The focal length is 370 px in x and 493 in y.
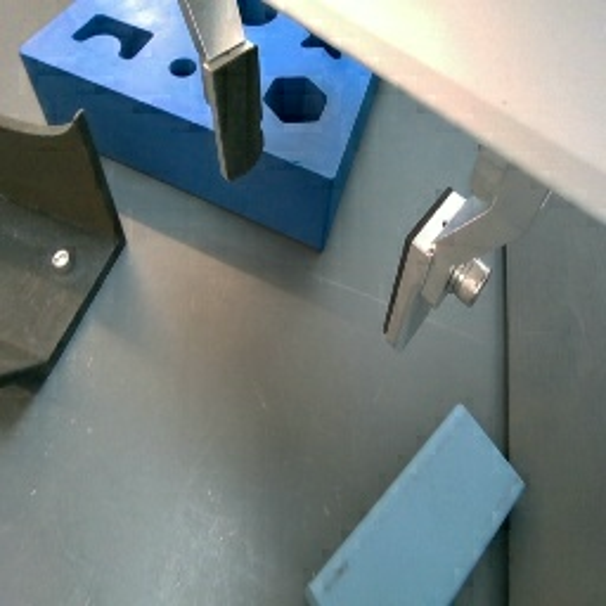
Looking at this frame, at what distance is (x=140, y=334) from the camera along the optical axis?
219 mm

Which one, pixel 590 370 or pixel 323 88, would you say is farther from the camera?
pixel 323 88

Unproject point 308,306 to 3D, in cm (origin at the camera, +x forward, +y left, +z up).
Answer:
(23.6, -0.8, -0.2)

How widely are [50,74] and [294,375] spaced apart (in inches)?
8.92

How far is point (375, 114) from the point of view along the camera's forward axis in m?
0.331

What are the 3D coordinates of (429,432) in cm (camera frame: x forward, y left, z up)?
(20.5, -7.4, -5.4)

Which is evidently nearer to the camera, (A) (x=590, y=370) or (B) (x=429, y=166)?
(A) (x=590, y=370)

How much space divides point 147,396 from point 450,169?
0.865 ft

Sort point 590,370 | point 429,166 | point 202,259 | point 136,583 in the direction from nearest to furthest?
1. point 136,583
2. point 590,370
3. point 202,259
4. point 429,166

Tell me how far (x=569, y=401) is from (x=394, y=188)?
0.527 feet

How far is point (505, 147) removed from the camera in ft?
0.208

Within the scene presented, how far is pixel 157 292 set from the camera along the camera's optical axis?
0.233m

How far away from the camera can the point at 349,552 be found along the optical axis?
153 mm

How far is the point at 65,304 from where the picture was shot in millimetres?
216

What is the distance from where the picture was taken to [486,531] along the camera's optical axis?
0.160m

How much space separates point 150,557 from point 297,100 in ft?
0.765

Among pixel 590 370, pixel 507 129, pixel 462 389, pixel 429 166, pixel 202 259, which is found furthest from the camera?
pixel 429 166

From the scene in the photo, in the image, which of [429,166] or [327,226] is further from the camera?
[429,166]

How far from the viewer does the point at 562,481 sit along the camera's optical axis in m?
0.172

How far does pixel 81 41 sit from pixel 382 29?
0.288m

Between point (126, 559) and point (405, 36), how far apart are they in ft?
0.618

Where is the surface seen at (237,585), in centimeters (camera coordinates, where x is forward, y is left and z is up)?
(16.7, 2.7, -9.7)

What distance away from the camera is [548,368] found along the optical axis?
0.201 m
